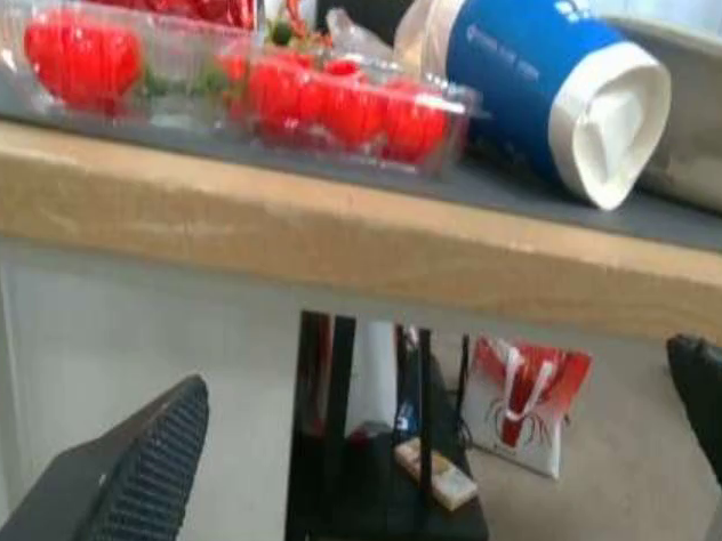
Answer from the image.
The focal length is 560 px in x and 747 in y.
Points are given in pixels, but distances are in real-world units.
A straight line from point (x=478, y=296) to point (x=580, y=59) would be 10.0 cm long.
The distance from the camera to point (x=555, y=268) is 19.1 cm.
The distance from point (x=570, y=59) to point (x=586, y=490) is 137.1 cm.
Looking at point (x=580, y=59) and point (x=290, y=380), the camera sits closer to point (x=580, y=59).
